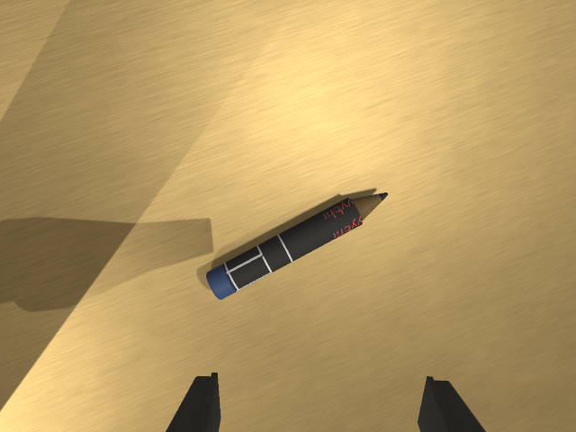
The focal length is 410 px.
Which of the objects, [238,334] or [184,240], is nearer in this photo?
[184,240]

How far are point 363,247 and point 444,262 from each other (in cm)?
6.0

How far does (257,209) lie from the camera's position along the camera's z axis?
0.216 metres

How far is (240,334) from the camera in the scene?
0.241 meters

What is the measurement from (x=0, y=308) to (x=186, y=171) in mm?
113

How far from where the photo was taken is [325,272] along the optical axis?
0.241 meters

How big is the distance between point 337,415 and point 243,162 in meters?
0.192

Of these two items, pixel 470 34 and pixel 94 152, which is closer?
pixel 94 152

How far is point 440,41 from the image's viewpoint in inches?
8.25

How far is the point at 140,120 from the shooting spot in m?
0.185

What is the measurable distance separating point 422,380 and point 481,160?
160mm

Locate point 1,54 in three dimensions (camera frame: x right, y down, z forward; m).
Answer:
(-0.115, -0.065, 0.163)

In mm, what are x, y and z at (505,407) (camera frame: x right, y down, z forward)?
(175, 154, 332)

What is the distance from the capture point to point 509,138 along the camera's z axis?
24.1cm

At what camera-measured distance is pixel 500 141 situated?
0.241 metres

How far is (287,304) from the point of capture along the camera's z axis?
242 millimetres
